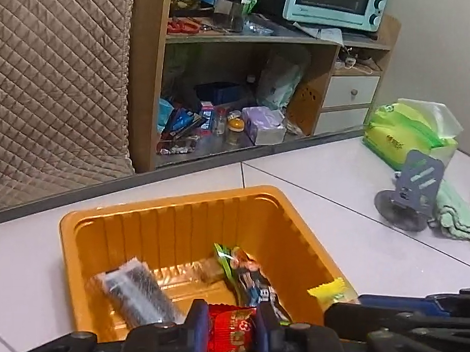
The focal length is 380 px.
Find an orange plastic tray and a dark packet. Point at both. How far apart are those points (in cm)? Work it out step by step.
Orange plastic tray: at (102, 225), depth ≈ 31.6 cm
Dark packet: at (135, 289), depth ≈ 31.0 cm
Difference across the image ≈ 6.2 cm
Depth difference = 31.6 − 31.0 = 0.6 cm
Distance = √(difference across the image² + depth difference²) = √(6.2² + 0.6²) = 6.2 cm
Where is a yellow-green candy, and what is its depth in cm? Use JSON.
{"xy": [328, 291], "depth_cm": 20.6}
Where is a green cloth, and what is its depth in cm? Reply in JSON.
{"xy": [453, 215], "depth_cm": 47.4}
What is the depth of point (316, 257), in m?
0.324
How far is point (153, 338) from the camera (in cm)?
9.4
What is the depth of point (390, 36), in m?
1.189
